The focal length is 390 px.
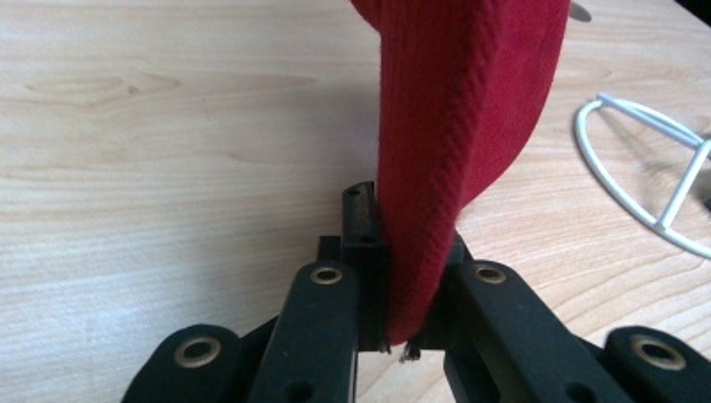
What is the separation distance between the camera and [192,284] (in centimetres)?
13.5

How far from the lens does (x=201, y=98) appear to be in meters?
0.186

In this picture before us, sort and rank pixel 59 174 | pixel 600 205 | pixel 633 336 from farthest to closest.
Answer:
pixel 600 205 → pixel 59 174 → pixel 633 336

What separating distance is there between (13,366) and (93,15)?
0.578ft

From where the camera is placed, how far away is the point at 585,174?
23.7 centimetres

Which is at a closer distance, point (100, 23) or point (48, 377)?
point (48, 377)

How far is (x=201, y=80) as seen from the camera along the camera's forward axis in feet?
0.633

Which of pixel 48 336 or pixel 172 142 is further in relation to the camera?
pixel 172 142

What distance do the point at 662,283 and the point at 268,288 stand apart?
0.656 ft

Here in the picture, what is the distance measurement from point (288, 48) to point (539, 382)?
222mm

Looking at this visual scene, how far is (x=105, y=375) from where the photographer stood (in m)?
0.113

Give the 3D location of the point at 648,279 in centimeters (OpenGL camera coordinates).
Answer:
(15.0, -4.0, -19.9)

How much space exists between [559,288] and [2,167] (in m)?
0.235

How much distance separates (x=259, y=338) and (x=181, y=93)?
0.508ft

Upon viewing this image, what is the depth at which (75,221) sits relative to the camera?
136 mm

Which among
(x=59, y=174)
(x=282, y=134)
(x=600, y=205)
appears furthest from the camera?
(x=600, y=205)

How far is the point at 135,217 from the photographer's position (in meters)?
0.143

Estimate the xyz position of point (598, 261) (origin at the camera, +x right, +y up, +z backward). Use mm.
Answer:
(124, -31, -197)

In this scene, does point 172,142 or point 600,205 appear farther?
point 600,205

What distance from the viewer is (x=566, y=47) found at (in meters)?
0.343

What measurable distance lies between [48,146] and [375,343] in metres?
0.151

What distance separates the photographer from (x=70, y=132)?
156mm

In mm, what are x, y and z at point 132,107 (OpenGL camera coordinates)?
(-101, 43, -172)
